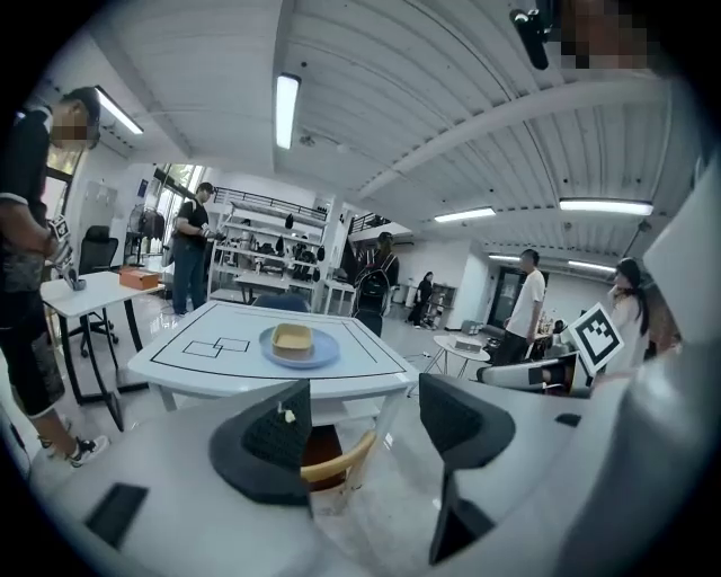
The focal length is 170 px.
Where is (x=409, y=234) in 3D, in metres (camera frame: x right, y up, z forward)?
(1.358, 1.733, 4.823)

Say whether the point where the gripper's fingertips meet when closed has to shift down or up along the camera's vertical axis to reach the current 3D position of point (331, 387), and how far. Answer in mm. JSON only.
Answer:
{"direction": "down", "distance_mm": 175}

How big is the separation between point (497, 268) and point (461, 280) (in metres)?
1.992

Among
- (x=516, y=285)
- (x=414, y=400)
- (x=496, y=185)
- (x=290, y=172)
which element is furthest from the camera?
(x=516, y=285)

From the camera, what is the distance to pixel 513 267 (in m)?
4.410

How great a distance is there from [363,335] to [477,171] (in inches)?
106.97

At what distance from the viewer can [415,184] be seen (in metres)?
2.576

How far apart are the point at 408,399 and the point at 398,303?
148.46 inches

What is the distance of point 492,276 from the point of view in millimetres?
4754

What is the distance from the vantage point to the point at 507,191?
1.936 meters

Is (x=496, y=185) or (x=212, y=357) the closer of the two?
(x=212, y=357)

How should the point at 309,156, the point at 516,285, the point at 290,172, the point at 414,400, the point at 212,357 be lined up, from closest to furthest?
the point at 212,357 → the point at 414,400 → the point at 309,156 → the point at 290,172 → the point at 516,285

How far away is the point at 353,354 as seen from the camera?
22.28 inches

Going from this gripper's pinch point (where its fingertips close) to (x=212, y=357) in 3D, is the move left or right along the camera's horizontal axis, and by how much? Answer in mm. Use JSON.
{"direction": "left", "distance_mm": 388}

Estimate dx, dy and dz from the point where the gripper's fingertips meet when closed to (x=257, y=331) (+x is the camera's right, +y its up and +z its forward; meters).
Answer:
(-0.381, -0.083, 0.422)

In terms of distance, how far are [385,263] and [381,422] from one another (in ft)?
4.552

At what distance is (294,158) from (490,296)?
21.215ft

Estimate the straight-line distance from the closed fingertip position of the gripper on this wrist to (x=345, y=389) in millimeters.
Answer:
332

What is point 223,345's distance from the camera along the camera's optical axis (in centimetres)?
39.1

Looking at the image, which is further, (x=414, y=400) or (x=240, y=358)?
(x=414, y=400)

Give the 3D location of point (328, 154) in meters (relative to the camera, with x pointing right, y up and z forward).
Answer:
(-0.588, 2.291, 2.331)

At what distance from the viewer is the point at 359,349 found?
61.3cm

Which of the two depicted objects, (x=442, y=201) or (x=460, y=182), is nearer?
(x=460, y=182)

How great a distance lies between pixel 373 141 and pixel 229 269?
10.309 feet

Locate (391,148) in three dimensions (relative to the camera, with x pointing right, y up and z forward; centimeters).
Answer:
(38.6, 203.6, 194.5)

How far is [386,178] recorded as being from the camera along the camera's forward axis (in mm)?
2522

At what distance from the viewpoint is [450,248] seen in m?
4.465
